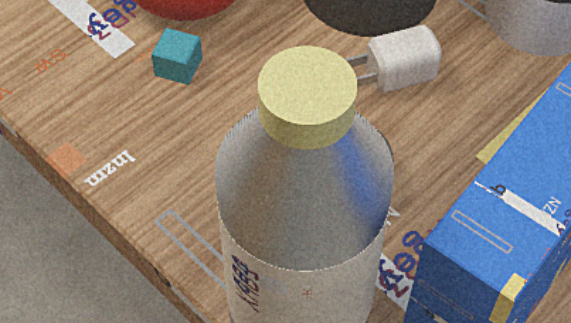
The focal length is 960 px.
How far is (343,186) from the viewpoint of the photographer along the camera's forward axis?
0.303m

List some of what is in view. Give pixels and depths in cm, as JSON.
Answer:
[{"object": "box", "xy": [551, 182], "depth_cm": 33.6}, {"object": "bottle", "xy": [302, 213], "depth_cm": 30.4}]

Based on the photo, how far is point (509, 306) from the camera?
31.6 cm

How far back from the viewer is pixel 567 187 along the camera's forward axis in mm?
335

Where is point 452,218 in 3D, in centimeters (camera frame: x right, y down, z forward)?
(5.7, 2.0, 32.8)

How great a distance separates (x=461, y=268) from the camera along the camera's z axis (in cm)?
32.0

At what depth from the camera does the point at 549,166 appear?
0.340m

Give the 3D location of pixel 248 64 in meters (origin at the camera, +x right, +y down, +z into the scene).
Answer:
(-0.019, -0.050, 0.490)

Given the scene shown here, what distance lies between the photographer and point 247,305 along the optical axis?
1.194 ft

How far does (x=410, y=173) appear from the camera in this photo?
1.489 feet

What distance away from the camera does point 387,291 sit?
1.379 feet
